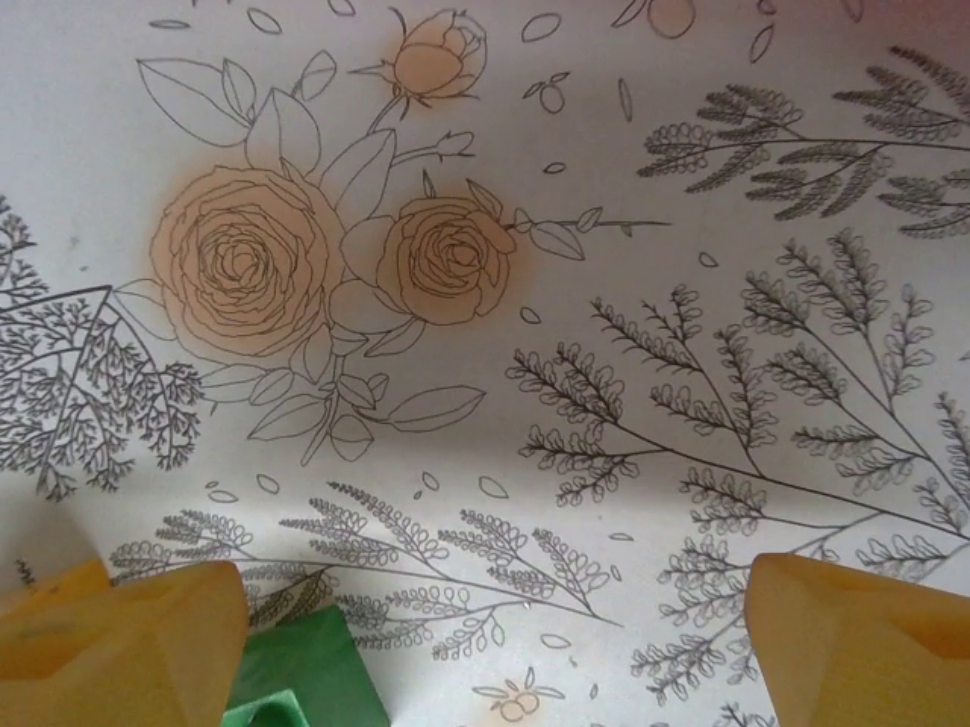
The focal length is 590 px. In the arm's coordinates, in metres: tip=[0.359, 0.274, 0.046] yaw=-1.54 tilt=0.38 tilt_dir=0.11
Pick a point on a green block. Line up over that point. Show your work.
Green block: at (300, 677)
Spot straight below the gripper: (499, 522)
Gap right in the image ≈ -0.036 m
Gap up in the image ≈ -0.021 m
Image right, in the arm's axes = (cos(yaw), sin(yaw)) = (cos(-1.54), sin(-1.54)) = (0.031, -1.000)
Image up, in the arm's axes = (-sin(yaw), cos(yaw)) = (1.000, 0.031)
Move = gap right * image right + gap up * image up = -0.036 * (0.031, -1.000) + (-0.021) * (1.000, 0.031) = (-0.022, 0.035) m
New position = tip + move = (0.359, 0.274) + (-0.022, 0.035) = (0.337, 0.309) m
Distance to move = sqrt((-0.022)^2 + 0.035^2) = 0.041 m
Already lined up (within 0.02 m)? 0.041 >= 0.02, so no
